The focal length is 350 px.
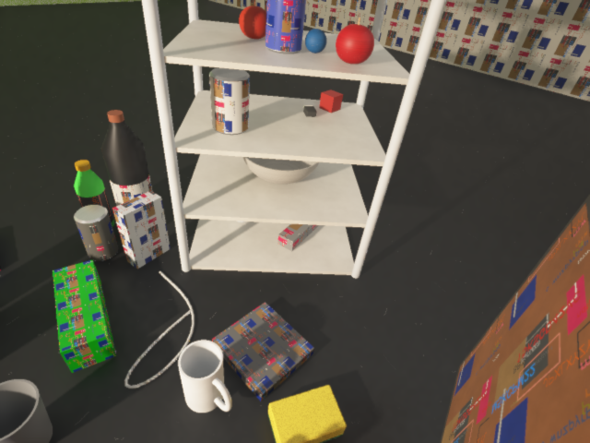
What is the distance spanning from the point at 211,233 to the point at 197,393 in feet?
1.476

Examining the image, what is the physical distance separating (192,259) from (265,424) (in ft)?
1.345

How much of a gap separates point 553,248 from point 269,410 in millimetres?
475

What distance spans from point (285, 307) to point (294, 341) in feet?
0.335

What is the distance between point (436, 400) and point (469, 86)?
223.5cm

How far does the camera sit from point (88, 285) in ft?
2.247

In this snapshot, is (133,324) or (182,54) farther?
(133,324)

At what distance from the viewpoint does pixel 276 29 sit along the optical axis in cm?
59.4

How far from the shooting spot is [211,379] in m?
0.533

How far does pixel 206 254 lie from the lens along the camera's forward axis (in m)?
0.864

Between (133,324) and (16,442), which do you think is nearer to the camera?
(16,442)

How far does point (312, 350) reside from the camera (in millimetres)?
675

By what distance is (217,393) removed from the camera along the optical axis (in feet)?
1.880

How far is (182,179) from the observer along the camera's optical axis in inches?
44.25

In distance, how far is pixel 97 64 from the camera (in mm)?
1907

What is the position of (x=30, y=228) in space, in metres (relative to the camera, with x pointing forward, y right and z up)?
(0.886, -0.670, -0.018)

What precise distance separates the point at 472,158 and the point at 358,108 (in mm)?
819

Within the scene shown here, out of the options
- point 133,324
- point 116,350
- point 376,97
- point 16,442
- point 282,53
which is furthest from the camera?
point 376,97

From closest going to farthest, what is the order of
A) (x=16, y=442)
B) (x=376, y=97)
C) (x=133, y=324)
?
(x=16, y=442) → (x=133, y=324) → (x=376, y=97)

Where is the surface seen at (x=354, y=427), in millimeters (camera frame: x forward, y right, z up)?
(595, 101, -351)

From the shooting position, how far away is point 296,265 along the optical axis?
86.5cm

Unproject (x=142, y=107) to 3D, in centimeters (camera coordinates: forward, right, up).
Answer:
(152.5, -66.6, 49.7)

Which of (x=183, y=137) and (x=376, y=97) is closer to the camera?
(x=183, y=137)
